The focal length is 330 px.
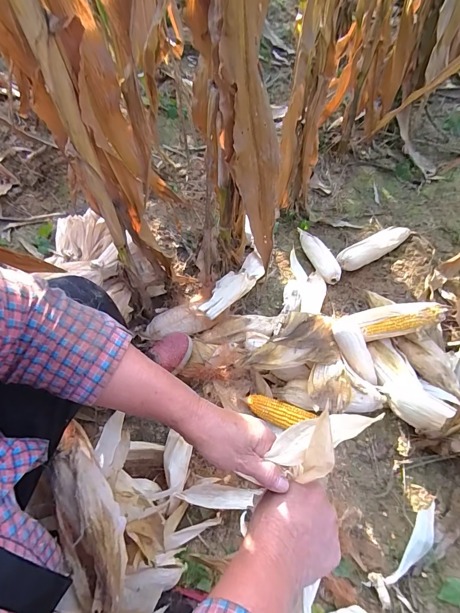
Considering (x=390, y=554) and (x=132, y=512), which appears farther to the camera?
(x=390, y=554)

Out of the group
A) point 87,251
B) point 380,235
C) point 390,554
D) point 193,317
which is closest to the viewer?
point 390,554

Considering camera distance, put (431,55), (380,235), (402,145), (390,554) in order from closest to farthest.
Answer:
(390,554) → (380,235) → (431,55) → (402,145)

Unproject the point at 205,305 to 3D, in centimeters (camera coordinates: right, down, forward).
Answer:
(-6.0, -0.3, 80.2)

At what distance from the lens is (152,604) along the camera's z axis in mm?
408

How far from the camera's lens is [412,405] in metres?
0.632

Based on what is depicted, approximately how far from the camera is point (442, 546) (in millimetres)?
583

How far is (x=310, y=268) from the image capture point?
999mm

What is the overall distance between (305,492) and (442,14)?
1449 millimetres

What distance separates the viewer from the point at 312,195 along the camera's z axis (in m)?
1.197

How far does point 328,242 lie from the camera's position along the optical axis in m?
1.071

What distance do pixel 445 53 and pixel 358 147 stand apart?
418 mm

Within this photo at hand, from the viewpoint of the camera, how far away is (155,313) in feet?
2.762

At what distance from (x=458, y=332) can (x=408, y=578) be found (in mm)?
558

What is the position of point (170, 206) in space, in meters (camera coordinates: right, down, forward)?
(-0.199, -0.335, 1.091)

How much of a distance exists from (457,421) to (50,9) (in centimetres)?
88.5

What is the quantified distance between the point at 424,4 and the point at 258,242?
0.946 metres

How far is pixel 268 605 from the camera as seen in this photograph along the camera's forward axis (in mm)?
249

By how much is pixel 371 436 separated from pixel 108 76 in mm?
807

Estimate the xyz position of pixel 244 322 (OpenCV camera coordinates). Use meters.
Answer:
(0.036, 0.040, 0.814)

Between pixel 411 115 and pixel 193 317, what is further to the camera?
pixel 411 115

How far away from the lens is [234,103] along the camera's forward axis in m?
0.555

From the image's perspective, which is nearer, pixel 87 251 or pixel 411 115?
pixel 87 251
